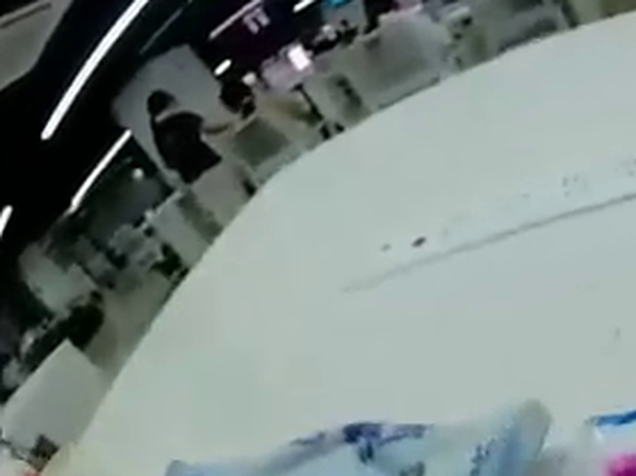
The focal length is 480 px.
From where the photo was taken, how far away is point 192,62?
4.74 m

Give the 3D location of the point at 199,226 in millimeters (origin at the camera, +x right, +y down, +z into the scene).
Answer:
(-995, -131, 4004)

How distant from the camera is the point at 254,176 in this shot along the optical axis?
3.14 m

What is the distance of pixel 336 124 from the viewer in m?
3.10

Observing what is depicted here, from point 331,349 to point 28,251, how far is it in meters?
5.45

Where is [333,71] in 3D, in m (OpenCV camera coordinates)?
(0.055, -0.994, 2.753)

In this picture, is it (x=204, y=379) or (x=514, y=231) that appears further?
(x=204, y=379)

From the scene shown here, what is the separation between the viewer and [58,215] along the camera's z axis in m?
4.84

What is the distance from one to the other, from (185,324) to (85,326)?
15.936 ft

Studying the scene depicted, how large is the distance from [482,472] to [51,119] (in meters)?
5.38

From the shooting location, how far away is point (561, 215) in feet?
0.85

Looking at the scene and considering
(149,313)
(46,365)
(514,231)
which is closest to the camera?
(514,231)

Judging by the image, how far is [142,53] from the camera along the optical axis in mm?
4677

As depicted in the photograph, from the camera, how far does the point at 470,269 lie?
272mm

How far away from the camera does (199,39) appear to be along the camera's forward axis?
4639 mm

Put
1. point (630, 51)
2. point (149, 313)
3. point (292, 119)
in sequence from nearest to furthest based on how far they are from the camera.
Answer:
point (630, 51)
point (292, 119)
point (149, 313)

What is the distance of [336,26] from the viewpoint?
9.663ft

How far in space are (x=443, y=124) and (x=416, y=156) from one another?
0.09 metres

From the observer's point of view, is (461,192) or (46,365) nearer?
(461,192)

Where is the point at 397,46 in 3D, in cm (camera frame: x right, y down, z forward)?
(35.0, -99.4, 231.3)

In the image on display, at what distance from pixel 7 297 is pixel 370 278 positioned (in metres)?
5.38

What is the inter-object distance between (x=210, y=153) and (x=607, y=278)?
3.32 metres

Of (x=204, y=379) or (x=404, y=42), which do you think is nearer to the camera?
(x=204, y=379)
